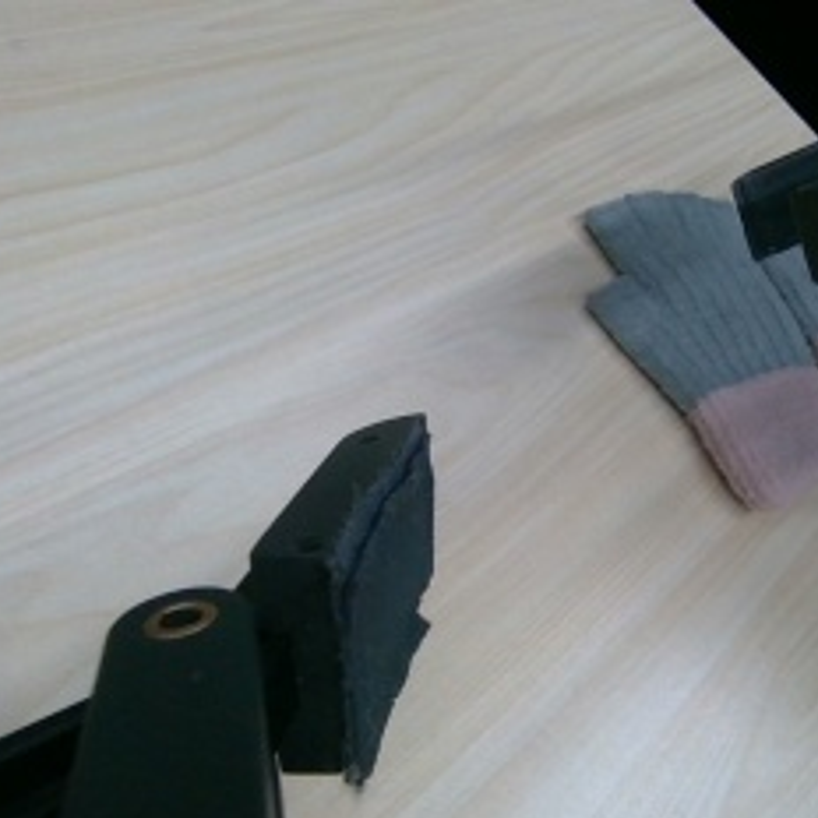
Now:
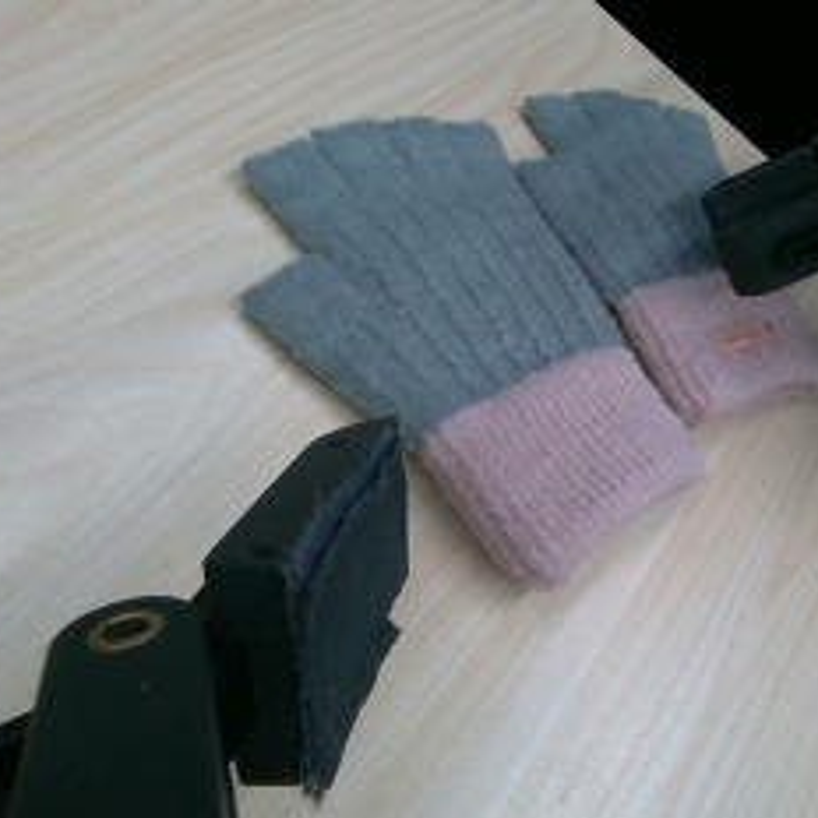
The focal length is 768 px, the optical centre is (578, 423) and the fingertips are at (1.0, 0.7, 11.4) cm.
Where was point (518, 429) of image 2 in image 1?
[754, 407]
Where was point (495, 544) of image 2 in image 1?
[736, 476]
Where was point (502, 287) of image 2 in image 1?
[741, 315]
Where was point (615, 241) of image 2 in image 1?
[813, 295]
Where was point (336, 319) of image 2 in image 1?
[642, 319]
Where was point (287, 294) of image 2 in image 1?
[612, 299]
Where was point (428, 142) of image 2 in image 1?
[694, 210]
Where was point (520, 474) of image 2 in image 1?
[756, 434]
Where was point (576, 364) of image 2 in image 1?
[787, 373]
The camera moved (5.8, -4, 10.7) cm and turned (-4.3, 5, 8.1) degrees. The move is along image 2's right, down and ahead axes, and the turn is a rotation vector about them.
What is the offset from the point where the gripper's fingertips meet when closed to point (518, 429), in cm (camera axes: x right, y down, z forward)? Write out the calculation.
In image 1: (754, 407)
Lens distortion: small
Without the rotation = (754, 407) rotated by (4.3, -5, -8.1) degrees = (678, 330)
Parallax in x = 678 − 518 = 160 px
Pixels from centre = 678 − 578 = 100 px
Depth = (focal length × move right − pixels from centre × move ahead) ÷ parallax = (768 × 5.8 − 100 × 10.7) ÷ 160 = (4454.4 − 1070) ÷ 160 = 3384.4 ÷ 160 = 21.2 cm
Right of the camera = (x − centre x) × depth ÷ focal length = (518 − 578) × 21.2 ÷ 768 = -1.7 cm
Down from the camera = (y − centre y) × depth ÷ focal length = (429 − 423) × 21.2 ÷ 768 = 0.2 cm
Offset = (right, down, depth) − fingertips = (-1.7, 0.2, 21.2) − (1.0, 0.7, 11.4) = (-2.7, -0.5, 9.8) cm
Between the fingers? no
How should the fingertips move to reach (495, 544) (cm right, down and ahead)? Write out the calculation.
In image 1: (736, 476)
Lens distortion: small
Without the rotation = (736, 476) rotated by (4.3, -5, -8.1) degrees = (669, 400)
Parallax in x = 669 − 495 = 174 px
Pixels from centre = 669 − 578 = 91 px
Depth = (focal length × move right − pixels from centre × move ahead) ÷ parallax = (768 × 5.8 − 91 × 10.7) ÷ 174 = (4454.4 − 973.7) ÷ 174 = 3480.7 ÷ 174 = 20.0 cm
Right of the camera = (x − centre x) × depth ÷ focal length = (495 − 578) × 20.0 ÷ 768 = -2.2 cm
Down from the camera = (y − centre y) × depth ÷ focal length = (544 − 423) × 20.0 ÷ 768 = 3.2 cm
Offset = (right, down, depth) − fingertips = (-2.2, 3.2, 20.0) − (1.0, 0.7, 11.4) = (-3.2, 2.5, 8.6) cm
Between the fingers? no
